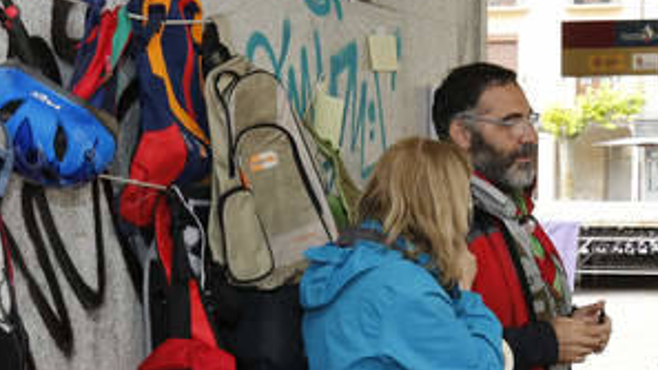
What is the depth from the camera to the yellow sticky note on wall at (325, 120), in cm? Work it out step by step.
Edges: (321, 87), (336, 146)
Real size across the view ≈ 18.3 cm
Size in the image = sqrt((336 - 321)^2 + (146 - 87)^2) = 61 px
Focal length ≈ 1470 px
Depth = focal length * real size / size in the image = 1470 * 18.3 / 61 = 441.0 cm
